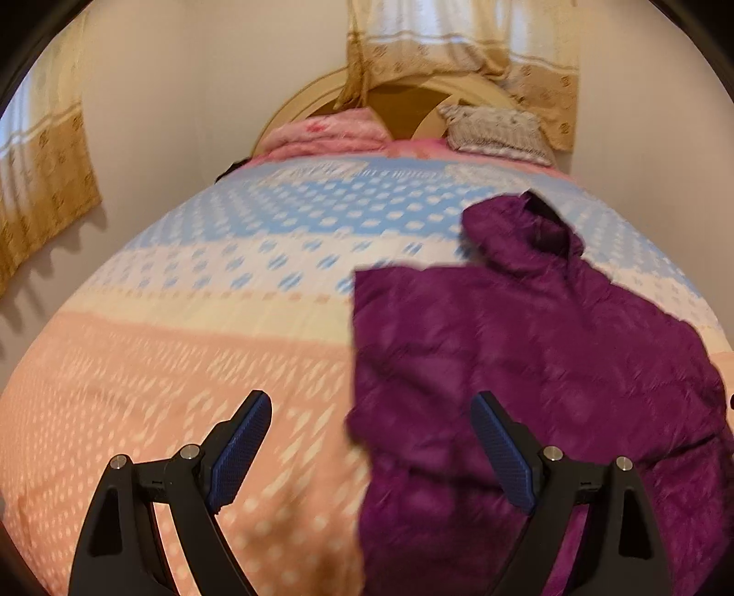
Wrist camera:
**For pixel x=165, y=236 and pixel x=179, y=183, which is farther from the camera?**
pixel x=179, y=183

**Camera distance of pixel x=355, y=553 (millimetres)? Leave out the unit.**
126

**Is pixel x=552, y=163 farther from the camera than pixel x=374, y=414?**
yes

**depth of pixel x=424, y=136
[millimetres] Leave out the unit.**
1380

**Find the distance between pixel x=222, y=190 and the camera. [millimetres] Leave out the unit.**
772

